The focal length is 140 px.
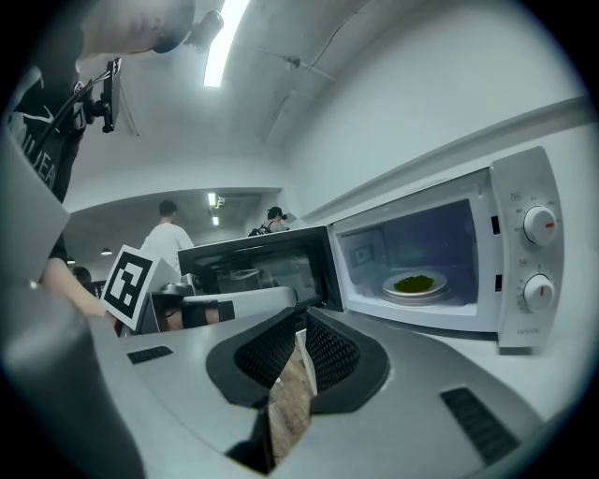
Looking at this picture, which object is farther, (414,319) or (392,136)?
(392,136)

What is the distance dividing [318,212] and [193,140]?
2.511 m

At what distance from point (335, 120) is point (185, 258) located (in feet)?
7.049

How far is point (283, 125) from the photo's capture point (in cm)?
218.5

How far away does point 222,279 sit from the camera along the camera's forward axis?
26.1 centimetres

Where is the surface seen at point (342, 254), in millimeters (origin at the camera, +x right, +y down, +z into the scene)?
(109, 42, 355)

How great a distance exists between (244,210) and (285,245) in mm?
4332

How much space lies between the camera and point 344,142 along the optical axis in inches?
58.69

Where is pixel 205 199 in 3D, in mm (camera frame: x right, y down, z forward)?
(-2613, -1077, 3442)

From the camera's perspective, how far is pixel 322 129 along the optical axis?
5.664 feet

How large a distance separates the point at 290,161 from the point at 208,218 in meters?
3.061

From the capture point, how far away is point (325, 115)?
1618 mm

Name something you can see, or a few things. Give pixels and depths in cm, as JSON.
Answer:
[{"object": "open door", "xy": [254, 267], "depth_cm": 29.0}]

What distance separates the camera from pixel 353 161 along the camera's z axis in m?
1.465

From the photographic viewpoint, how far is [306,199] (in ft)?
7.707

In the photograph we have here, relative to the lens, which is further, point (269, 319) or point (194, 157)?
point (194, 157)

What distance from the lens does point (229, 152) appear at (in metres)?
2.120
